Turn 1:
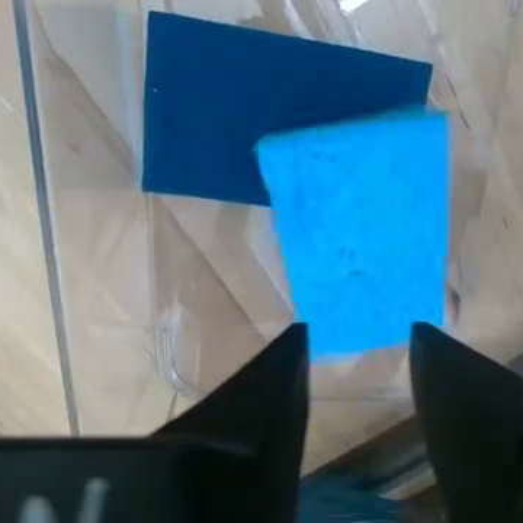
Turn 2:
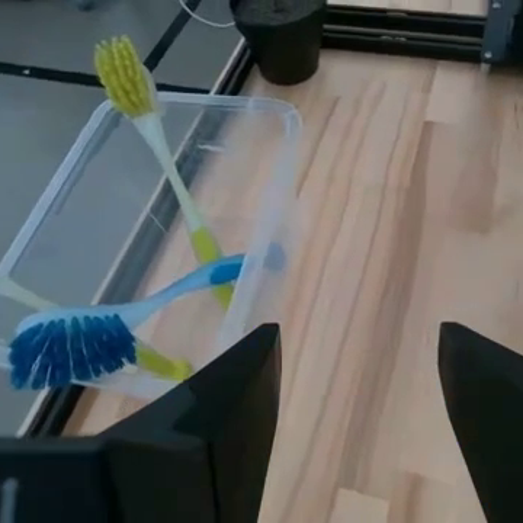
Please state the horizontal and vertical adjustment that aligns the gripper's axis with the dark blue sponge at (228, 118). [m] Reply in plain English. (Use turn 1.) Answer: About 0.045 meters left and 0.047 meters up.
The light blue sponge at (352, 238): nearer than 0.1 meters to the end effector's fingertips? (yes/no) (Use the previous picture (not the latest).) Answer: yes
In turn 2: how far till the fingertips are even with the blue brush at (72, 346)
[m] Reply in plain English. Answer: Approximately 0.142 meters.
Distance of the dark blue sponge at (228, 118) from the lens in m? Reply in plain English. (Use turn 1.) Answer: Roughly 0.177 meters.
